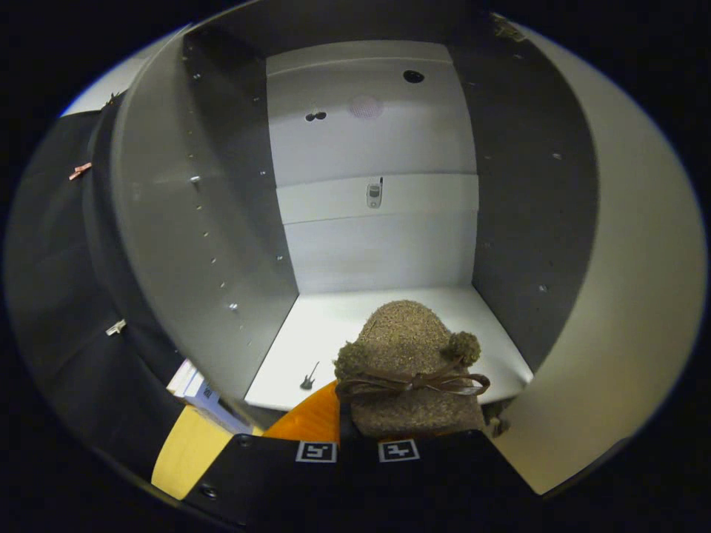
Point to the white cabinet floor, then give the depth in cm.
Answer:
(330,329), 35.1 cm

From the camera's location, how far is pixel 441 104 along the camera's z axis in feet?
0.966

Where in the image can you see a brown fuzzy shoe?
[410, 370]

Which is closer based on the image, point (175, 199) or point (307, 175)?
point (175, 199)

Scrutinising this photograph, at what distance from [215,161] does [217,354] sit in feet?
0.757

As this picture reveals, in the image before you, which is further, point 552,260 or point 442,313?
point 442,313

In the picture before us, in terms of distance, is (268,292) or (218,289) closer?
(218,289)

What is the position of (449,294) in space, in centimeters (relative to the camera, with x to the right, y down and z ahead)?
(17.3, 5.7, 41.8)

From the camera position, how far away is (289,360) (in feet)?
0.945

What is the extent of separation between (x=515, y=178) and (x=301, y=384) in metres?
0.381

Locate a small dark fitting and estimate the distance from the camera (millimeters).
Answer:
(308, 380), 251 millimeters

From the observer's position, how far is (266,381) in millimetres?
250

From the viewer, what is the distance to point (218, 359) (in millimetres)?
195

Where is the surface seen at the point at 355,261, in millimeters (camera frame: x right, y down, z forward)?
(-1, -10, 447)

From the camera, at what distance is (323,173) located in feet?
1.223

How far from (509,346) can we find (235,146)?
45.9cm

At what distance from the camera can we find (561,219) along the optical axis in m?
0.159

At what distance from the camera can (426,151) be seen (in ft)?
1.122

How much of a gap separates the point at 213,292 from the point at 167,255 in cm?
7.2

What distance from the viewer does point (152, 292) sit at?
130mm

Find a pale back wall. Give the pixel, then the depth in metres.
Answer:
(375, 237), 0.423 metres
